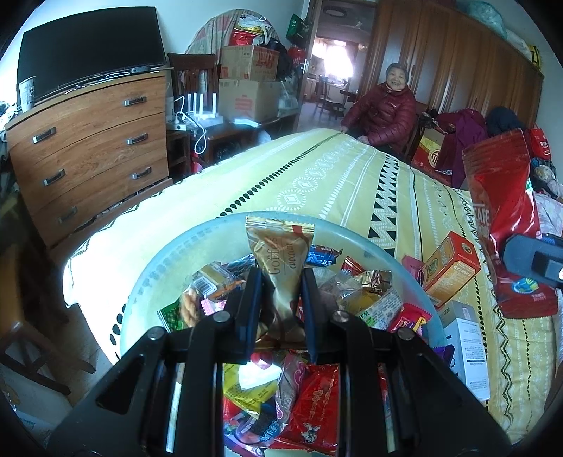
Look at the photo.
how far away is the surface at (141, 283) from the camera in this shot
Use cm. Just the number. 17.4
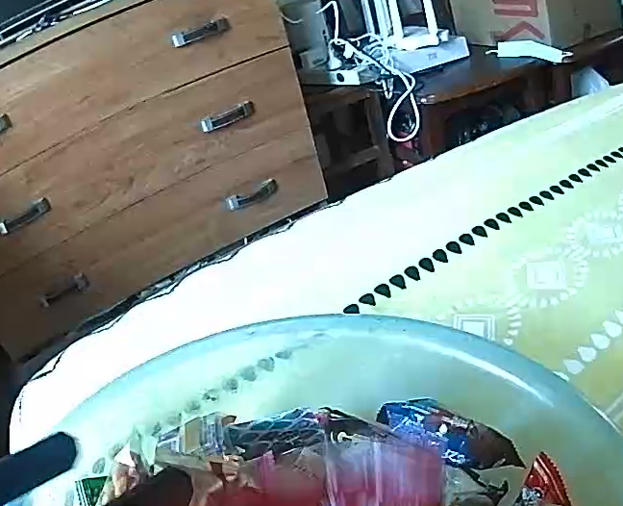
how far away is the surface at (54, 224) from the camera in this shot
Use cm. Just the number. 106.6
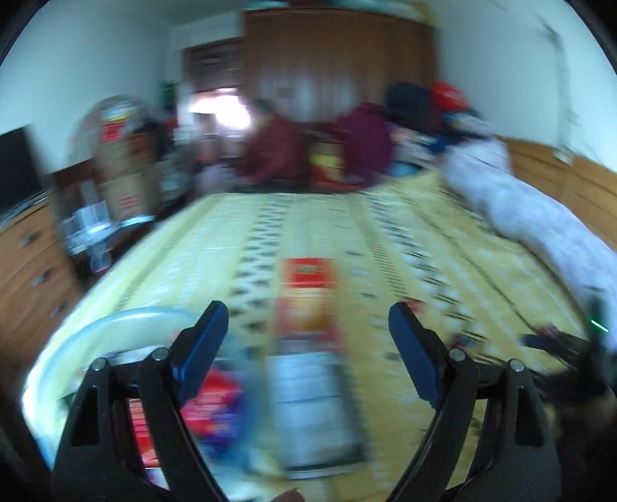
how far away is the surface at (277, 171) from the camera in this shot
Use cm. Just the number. 153.2
